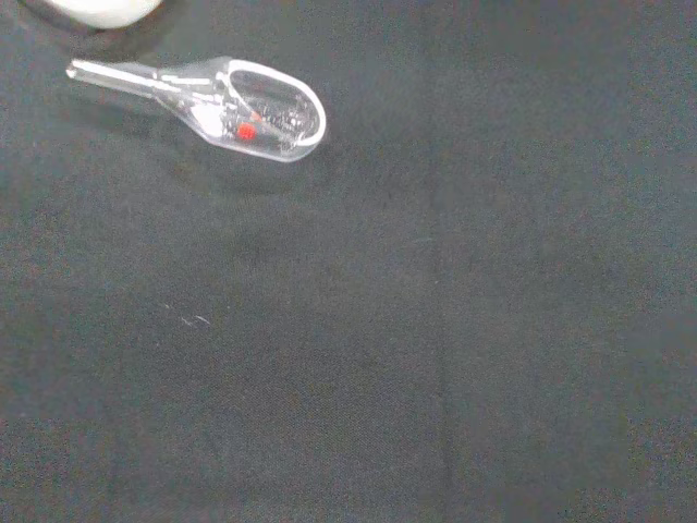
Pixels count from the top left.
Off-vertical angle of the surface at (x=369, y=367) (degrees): 90
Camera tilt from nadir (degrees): 32
